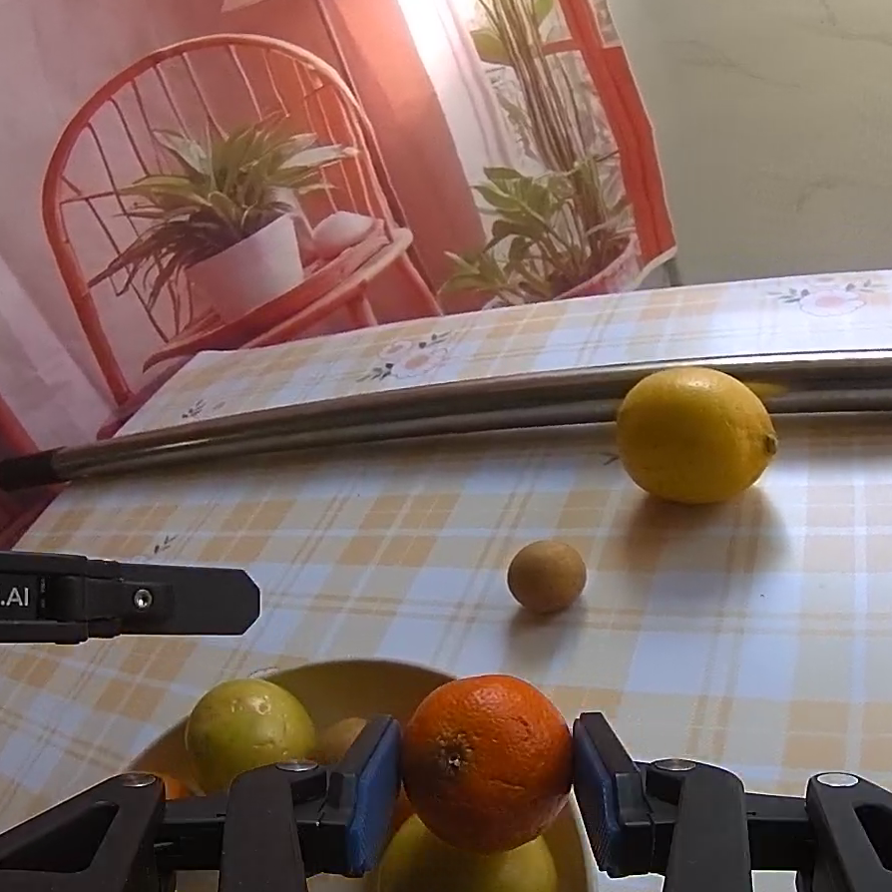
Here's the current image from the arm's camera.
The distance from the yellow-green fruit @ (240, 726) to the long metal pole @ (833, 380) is 11 in.
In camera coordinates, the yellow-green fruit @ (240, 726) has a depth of 9 in.
